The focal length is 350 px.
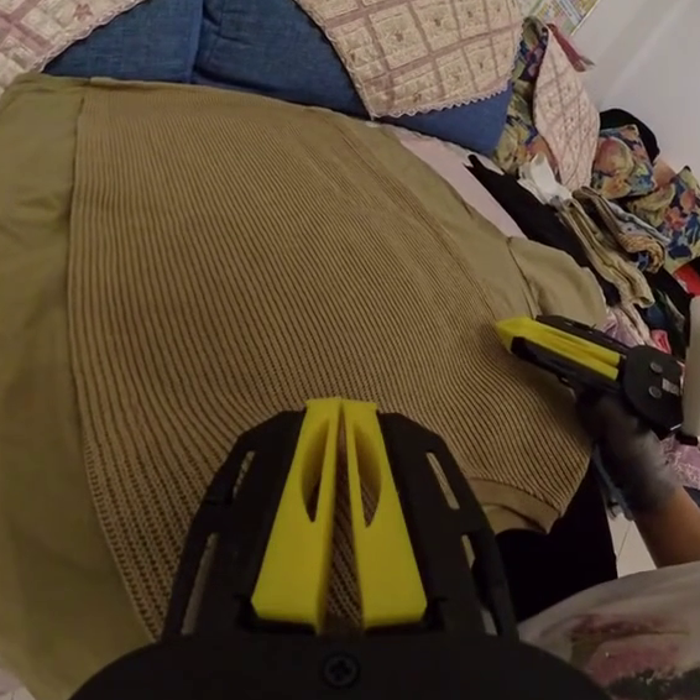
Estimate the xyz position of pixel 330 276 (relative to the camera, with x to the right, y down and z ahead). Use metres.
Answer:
(-0.024, -0.095, 0.449)

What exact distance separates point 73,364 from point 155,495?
137mm

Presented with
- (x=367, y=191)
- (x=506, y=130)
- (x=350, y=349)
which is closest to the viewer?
(x=350, y=349)

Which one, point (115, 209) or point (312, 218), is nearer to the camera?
point (115, 209)

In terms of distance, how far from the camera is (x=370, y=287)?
18.65 inches

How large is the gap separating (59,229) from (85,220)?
3.3 cm

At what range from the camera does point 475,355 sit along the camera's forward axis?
1.650ft

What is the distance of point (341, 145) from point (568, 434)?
0.752 meters

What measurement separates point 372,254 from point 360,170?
0.302 m

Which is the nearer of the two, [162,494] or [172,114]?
[162,494]

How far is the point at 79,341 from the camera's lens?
24.6 cm

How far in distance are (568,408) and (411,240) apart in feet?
1.256

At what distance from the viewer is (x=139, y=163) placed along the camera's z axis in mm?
432

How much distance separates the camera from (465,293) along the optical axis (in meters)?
0.576

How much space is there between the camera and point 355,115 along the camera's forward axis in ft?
3.184

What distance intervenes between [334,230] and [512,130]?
63.26 inches

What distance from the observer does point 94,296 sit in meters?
0.281

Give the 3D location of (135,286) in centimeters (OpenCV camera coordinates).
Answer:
(-21.5, -7.1, 31.4)

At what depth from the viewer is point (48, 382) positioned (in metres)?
0.213

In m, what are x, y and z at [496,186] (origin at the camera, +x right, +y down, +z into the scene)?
(0.519, -0.601, 1.140)

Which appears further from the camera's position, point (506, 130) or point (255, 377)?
point (506, 130)

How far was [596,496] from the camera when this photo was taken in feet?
1.515

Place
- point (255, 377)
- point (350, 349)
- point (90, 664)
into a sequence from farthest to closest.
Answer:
1. point (350, 349)
2. point (255, 377)
3. point (90, 664)
